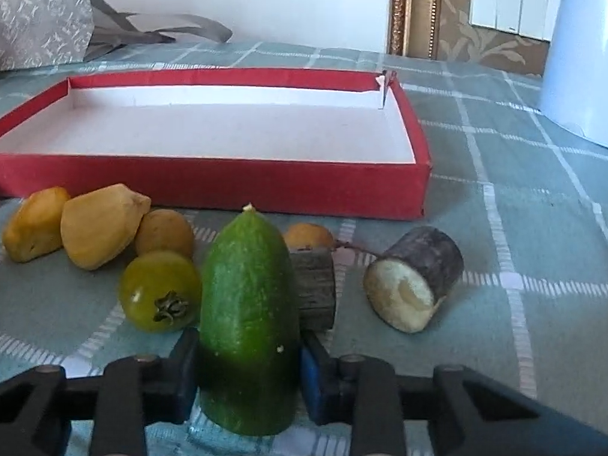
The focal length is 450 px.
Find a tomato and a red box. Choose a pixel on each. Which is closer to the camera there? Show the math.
Tomato: pixel (159, 292), depth ≈ 16.8 cm
Red box: pixel (282, 140), depth ≈ 33.1 cm
Compare the depths: 16.8 < 33.1
Answer: tomato
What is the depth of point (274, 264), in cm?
12.0
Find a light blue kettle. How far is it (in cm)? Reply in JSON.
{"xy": [606, 89], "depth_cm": 33.1}
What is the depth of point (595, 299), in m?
0.183
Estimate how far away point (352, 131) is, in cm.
34.2
